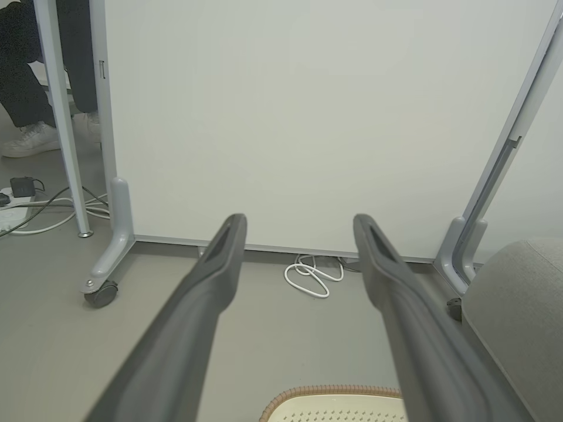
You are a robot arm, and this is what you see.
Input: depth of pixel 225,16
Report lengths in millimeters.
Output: 574
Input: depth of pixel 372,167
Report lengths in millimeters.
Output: 734
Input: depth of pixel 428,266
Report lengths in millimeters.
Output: 974
